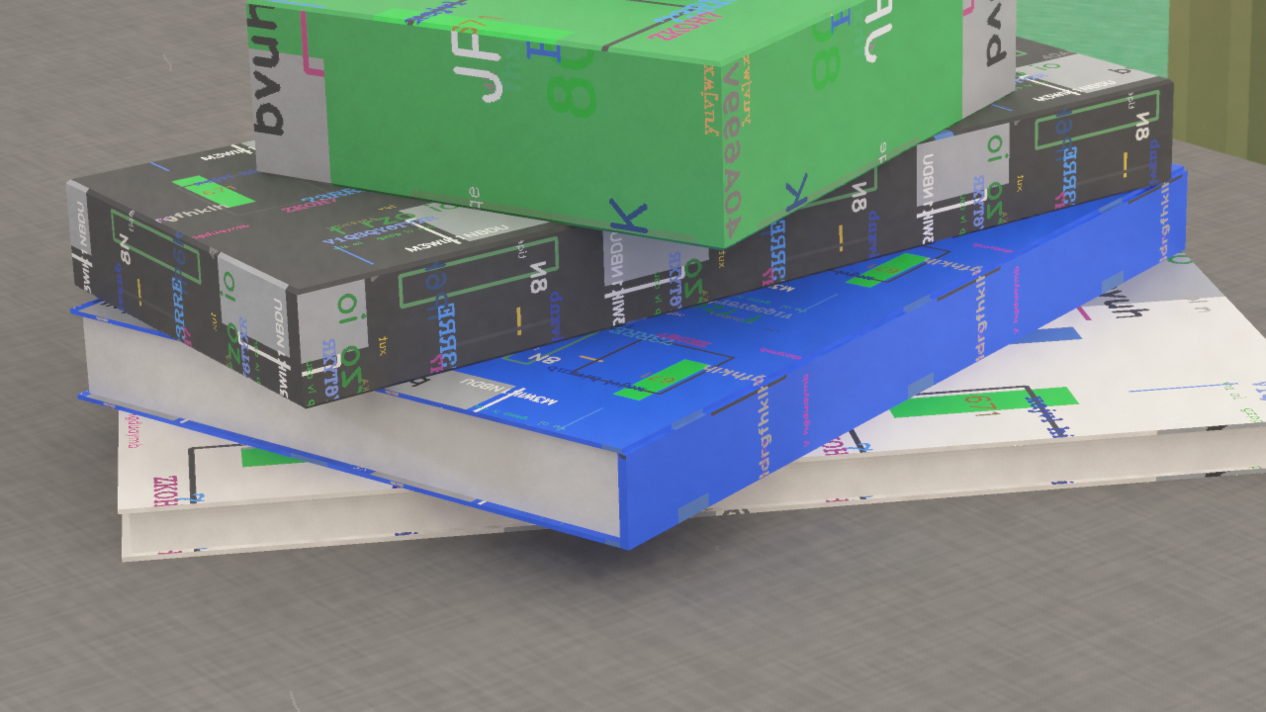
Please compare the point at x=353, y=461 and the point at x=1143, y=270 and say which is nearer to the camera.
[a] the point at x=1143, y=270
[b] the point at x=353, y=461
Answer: [b]
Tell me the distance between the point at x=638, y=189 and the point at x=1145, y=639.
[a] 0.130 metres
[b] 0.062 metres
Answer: [a]
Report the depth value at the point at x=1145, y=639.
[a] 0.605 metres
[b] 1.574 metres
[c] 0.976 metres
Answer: [a]
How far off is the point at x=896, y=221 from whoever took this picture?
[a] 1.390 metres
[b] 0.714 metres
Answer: [b]
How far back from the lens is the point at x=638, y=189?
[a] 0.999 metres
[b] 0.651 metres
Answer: [b]
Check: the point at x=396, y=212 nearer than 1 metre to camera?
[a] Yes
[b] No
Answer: [a]
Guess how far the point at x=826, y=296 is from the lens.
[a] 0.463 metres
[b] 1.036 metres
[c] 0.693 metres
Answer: [c]
